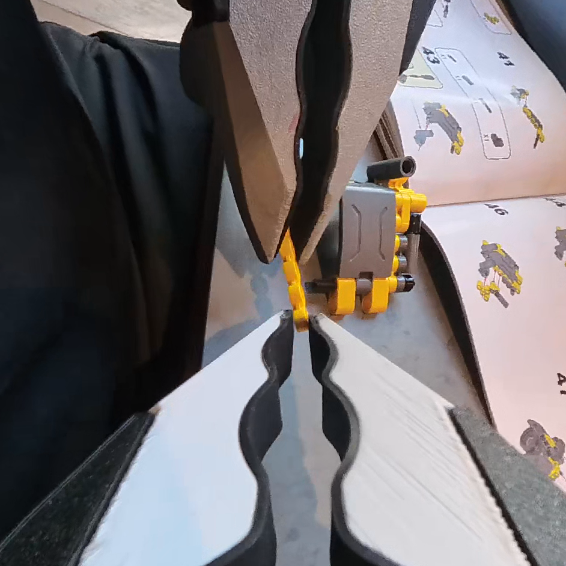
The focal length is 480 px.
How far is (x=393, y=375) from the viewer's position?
0.342 feet

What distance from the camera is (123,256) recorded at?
0.183 meters

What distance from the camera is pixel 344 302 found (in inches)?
7.43

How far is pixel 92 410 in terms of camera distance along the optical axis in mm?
144

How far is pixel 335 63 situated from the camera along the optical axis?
0.153 m

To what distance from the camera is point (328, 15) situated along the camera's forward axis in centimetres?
15.3

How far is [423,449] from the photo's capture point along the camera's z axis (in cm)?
8.2

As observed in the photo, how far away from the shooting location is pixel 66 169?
156mm

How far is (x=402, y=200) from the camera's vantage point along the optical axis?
0.198 m
